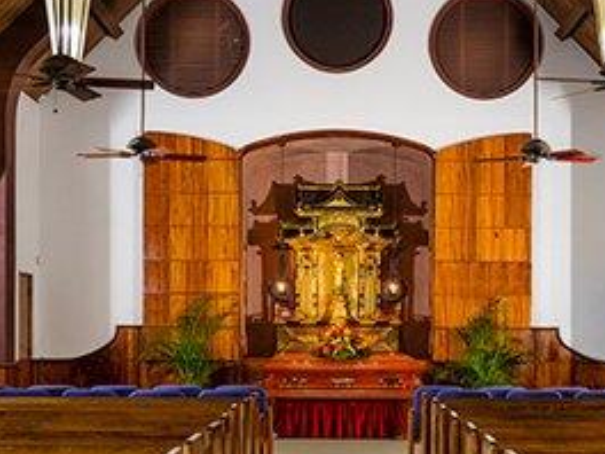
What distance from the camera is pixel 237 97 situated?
14299 millimetres

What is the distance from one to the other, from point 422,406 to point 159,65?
6155 mm

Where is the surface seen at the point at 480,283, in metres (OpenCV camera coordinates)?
(1.90, 0.60, 14.29)

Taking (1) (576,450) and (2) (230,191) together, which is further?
(2) (230,191)

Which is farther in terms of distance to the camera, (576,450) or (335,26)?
(335,26)

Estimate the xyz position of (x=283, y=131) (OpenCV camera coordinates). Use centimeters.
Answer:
(-21, -101, 1424)

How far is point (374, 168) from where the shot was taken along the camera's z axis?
48.3 ft

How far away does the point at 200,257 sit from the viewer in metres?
14.3

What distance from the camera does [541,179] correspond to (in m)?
14.4

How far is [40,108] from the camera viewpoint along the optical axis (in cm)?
1440

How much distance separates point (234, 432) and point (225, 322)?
7.16 metres

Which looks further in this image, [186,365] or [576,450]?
[186,365]

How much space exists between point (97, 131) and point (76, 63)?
21.8 ft

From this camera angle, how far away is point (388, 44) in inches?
562

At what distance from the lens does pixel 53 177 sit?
1452 cm

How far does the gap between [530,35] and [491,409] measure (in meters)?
7.69

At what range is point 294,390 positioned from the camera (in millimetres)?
13106

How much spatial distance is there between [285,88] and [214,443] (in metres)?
8.71

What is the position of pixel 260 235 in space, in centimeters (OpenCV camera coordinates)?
(-46, 9, 1468)

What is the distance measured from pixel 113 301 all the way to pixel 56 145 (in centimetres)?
180

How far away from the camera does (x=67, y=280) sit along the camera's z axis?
14.5m
